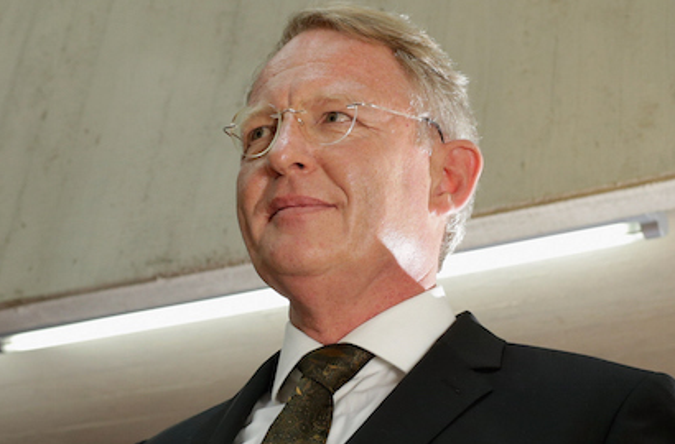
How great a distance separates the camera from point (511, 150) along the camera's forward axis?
2216 mm

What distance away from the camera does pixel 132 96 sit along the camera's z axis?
288 cm

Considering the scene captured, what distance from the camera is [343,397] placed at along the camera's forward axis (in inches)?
50.7

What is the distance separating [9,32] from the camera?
324 centimetres

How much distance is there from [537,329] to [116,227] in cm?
100

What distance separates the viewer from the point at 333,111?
4.95ft

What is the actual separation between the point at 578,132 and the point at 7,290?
141cm

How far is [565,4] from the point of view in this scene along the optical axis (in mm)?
2318

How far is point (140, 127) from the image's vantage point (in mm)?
2817

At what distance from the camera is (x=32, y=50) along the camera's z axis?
10.3ft

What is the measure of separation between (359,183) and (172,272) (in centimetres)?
119

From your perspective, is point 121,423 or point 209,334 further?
point 121,423

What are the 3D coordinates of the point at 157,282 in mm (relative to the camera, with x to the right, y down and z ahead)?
(-390, 130, 2594)

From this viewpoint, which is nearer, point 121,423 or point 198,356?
point 198,356

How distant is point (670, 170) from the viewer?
202 centimetres

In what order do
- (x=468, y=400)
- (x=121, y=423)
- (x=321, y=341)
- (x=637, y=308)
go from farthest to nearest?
1. (x=121, y=423)
2. (x=637, y=308)
3. (x=321, y=341)
4. (x=468, y=400)

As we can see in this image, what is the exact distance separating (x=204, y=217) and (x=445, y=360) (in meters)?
1.40

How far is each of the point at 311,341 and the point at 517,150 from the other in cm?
92

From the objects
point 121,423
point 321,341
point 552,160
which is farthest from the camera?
point 121,423

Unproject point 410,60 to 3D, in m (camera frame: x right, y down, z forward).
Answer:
(0.10, -0.22, 1.60)

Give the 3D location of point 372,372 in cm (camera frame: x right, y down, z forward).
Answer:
(4, 17, 131)

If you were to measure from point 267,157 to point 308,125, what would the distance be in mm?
68

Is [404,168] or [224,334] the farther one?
[224,334]
